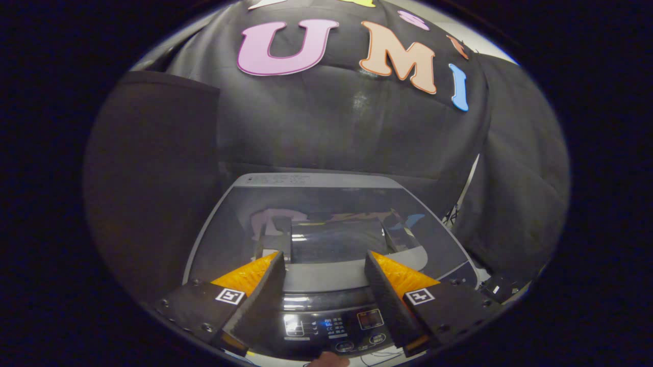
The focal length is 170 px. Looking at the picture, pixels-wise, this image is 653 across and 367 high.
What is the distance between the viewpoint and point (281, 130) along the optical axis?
426 millimetres

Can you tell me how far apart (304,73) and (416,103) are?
14.74 inches

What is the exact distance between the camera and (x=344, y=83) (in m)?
0.377

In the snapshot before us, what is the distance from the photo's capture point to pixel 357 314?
104 millimetres

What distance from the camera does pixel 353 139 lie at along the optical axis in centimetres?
47.6

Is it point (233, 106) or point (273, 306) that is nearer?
point (273, 306)

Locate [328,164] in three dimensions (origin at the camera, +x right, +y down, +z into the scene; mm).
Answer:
(-5, -89, 506)

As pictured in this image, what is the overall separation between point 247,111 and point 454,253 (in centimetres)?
58.0

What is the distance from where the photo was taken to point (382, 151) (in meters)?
0.513

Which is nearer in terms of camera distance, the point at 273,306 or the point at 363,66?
the point at 273,306

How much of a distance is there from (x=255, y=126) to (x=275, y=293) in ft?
1.507

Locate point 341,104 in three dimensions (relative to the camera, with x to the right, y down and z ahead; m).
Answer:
(0.029, -0.276, 0.413)

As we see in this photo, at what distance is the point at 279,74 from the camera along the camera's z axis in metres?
0.333

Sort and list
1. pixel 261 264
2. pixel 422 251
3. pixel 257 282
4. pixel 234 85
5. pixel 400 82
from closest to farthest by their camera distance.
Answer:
pixel 257 282 → pixel 261 264 → pixel 422 251 → pixel 234 85 → pixel 400 82

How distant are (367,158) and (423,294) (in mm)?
495

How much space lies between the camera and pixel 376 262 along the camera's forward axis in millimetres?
120

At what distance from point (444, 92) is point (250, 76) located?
681 millimetres

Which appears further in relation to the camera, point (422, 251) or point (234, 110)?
point (234, 110)

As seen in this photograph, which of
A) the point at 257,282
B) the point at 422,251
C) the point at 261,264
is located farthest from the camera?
the point at 422,251

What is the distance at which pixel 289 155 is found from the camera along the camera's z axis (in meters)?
0.469

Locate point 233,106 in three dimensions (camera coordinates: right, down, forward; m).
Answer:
(-0.276, -0.275, 0.360)

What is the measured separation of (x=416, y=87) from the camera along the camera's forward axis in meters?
0.406

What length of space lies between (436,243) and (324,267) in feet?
0.528
